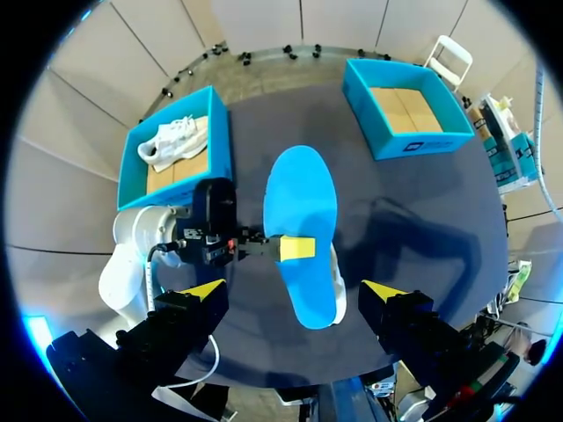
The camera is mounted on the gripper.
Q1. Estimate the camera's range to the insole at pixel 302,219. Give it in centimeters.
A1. 21.5 cm

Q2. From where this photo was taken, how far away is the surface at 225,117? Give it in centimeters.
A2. 50.2 cm

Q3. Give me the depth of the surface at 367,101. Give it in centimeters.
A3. 39.6 cm

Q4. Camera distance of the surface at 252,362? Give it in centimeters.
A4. 42.2 cm

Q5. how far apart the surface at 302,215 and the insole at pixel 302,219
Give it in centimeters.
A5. 0.4 cm

